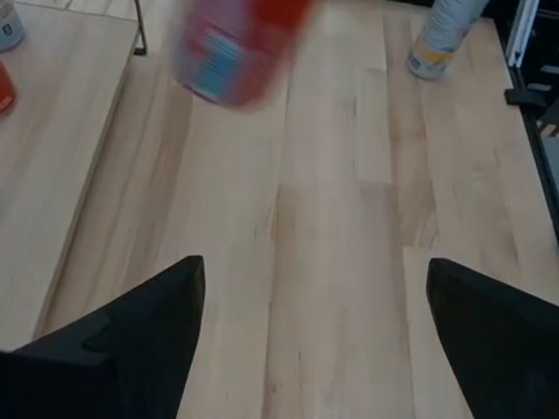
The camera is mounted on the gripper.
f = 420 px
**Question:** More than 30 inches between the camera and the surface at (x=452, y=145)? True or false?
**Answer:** False

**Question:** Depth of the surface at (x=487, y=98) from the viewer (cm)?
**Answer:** About 59.0 centimetres

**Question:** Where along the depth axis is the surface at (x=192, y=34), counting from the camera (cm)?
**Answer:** About 21.2 centimetres

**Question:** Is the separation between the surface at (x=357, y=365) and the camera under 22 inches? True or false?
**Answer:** True

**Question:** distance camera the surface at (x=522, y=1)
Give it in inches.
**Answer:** About 24.3 inches

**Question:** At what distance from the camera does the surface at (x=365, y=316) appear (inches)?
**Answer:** About 16.2 inches

